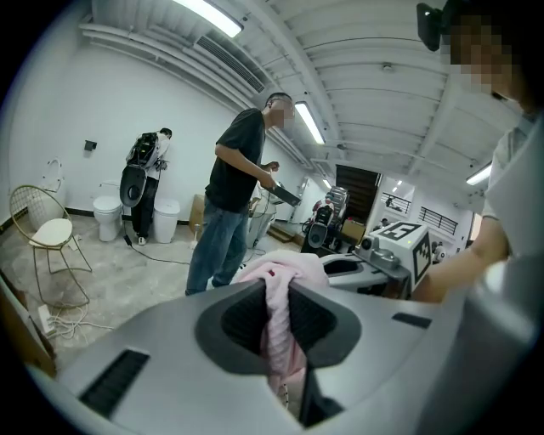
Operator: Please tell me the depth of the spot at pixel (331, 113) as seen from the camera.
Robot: Approx. 180 cm
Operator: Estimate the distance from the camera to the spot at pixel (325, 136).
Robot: Approx. 270 cm
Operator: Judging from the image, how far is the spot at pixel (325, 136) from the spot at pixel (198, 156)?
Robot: Approx. 288 cm
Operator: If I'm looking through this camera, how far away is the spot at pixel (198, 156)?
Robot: Approx. 207 cm
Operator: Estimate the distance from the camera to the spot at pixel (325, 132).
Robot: Approx. 255 cm
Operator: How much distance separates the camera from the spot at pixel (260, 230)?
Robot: Approx. 238 cm
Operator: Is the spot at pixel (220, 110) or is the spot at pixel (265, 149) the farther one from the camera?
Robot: The spot at pixel (265, 149)
